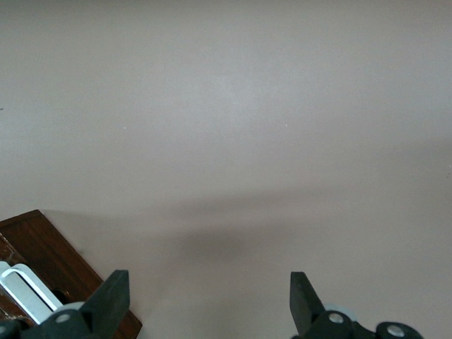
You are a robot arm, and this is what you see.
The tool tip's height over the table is 42.3 centimetres.
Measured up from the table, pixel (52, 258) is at 8.5 centimetres.
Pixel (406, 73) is 0.0 centimetres above the table.
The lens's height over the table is 57.5 centimetres.
